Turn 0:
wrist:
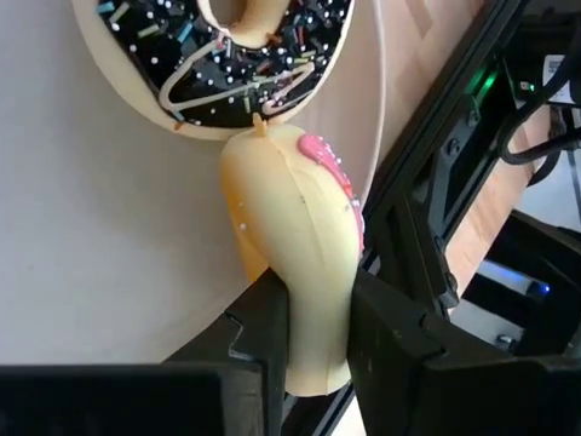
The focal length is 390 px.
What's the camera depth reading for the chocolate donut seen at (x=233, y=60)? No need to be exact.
11 centimeters.
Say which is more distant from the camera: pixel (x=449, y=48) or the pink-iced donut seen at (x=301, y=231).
Pixel (x=449, y=48).
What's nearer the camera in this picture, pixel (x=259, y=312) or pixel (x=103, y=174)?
Pixel (x=259, y=312).
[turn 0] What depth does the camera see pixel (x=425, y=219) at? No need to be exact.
19 centimeters.
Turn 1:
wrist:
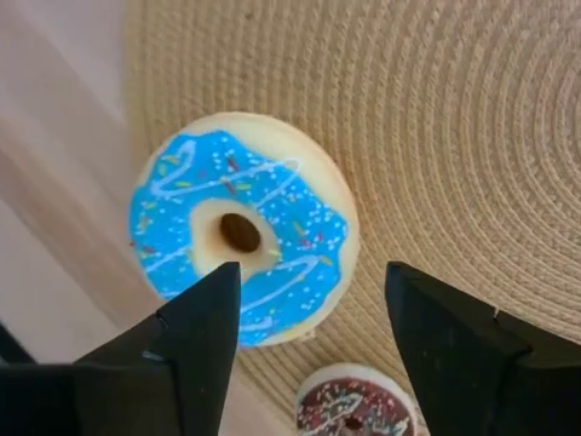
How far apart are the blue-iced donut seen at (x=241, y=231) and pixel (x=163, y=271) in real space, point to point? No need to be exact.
3 centimeters.
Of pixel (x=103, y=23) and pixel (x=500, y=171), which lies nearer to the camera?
Pixel (x=500, y=171).
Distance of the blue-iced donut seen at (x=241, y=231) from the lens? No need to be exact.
14 centimeters.
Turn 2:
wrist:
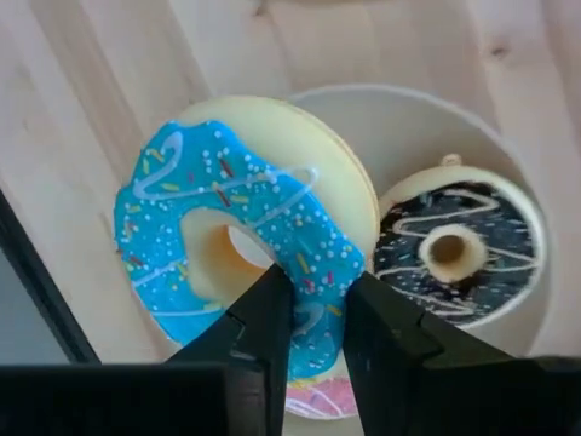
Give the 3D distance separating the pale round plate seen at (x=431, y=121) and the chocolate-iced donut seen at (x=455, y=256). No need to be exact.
6 centimeters.
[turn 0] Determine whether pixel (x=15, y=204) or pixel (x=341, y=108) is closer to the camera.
Pixel (x=15, y=204).
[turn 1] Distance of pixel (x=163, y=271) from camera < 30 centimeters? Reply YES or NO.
YES.
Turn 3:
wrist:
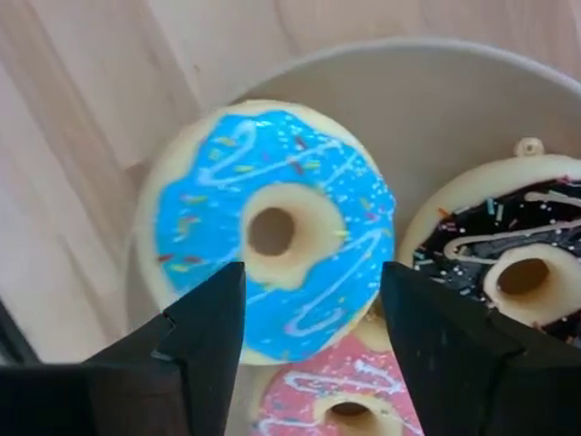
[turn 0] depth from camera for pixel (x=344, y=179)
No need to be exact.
10 centimeters.
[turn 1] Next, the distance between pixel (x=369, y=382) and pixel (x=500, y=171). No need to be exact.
9 centimeters.
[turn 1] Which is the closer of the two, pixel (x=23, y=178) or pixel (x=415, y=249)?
Pixel (x=415, y=249).
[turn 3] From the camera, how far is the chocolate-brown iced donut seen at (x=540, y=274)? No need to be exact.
13 centimeters.
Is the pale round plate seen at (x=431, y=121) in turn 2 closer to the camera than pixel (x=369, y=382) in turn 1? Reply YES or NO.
NO.
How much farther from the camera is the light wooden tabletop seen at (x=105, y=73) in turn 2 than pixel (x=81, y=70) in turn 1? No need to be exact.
5 centimeters.
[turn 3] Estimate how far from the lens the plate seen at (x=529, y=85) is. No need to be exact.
12 centimeters.
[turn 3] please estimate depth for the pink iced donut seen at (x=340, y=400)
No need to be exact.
15 centimeters.
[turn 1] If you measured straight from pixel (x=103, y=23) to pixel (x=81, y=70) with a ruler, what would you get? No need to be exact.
2 centimeters.
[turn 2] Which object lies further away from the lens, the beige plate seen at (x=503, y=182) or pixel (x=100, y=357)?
Pixel (x=100, y=357).
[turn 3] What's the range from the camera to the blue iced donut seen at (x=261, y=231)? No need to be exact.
13 centimeters.
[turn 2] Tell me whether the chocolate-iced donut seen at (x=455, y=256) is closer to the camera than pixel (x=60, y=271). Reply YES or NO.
YES.
